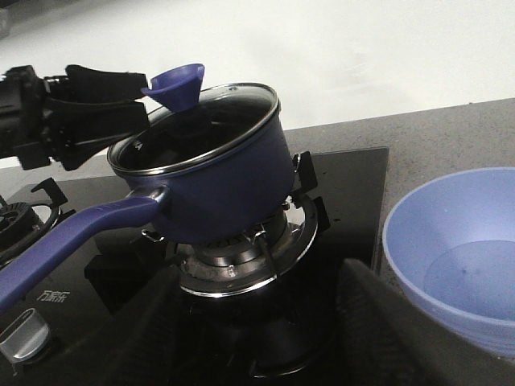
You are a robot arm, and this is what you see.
[request] After applying np.flipud to the image, which would appear lower, the long blue handle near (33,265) or the silver knob near (27,334)?
[reply] The long blue handle
[request] Consider two statements: the long blue handle is to the right of the blue cup-shaped lid knob near (175,88), and the long blue handle is to the left of the blue cup-shaped lid knob near (175,88). Which statement holds, the first claim or the second claim?
[reply] The second claim
[request] In image pixel coordinates, with x growing rightward, does the long blue handle have a smaller x value than the blue cup-shaped lid knob near (175,88)?
[reply] Yes
[request] Measuring distance in pixels from the image's bottom edge, which of the blue cup-shaped lid knob near (175,88) or the long blue handle is farther?
[reply] The blue cup-shaped lid knob
[request] Does the silver knob near (27,334) fail to be nearer the lens than the long blue handle?
[reply] Yes
